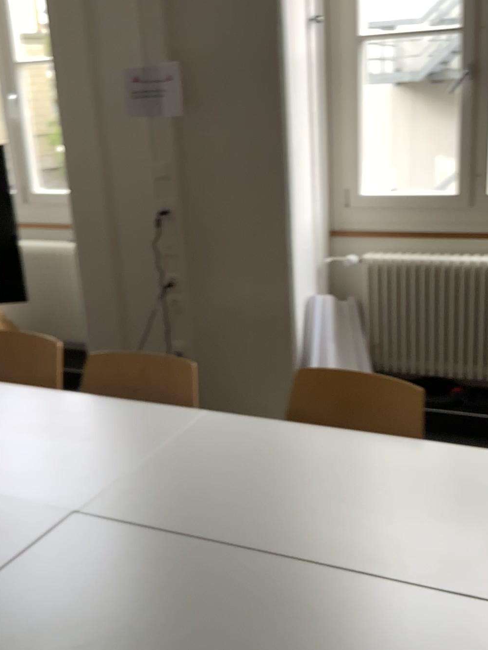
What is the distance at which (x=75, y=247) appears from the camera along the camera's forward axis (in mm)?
4004

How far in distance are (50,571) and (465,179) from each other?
2860 millimetres

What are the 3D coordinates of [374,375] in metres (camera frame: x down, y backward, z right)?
(0.15, -2.33, 0.39)

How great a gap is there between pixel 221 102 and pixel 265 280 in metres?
0.82

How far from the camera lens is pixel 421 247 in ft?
12.5

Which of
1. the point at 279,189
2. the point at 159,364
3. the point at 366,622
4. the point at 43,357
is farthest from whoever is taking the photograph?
the point at 279,189

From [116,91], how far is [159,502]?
7.98ft

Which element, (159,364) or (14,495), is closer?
(14,495)

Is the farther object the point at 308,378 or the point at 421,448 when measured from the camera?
the point at 308,378

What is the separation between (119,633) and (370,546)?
0.51 metres

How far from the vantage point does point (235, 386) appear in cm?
381

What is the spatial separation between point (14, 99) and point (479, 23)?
2595mm

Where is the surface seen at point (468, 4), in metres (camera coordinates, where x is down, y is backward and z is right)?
(-1.41, -3.43, 0.99)

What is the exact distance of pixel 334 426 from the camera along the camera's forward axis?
88.5 inches

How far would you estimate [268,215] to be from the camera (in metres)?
3.55

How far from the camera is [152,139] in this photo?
3.62 m

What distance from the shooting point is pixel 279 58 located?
340 centimetres

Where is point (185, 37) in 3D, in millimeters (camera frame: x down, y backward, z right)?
(-1268, -3467, -258)

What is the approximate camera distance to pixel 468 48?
3476mm

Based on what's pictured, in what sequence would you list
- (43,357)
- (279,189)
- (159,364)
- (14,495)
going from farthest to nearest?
(279,189)
(43,357)
(159,364)
(14,495)

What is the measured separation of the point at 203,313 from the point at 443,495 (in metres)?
2.25

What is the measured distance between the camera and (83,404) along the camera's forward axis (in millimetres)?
2368
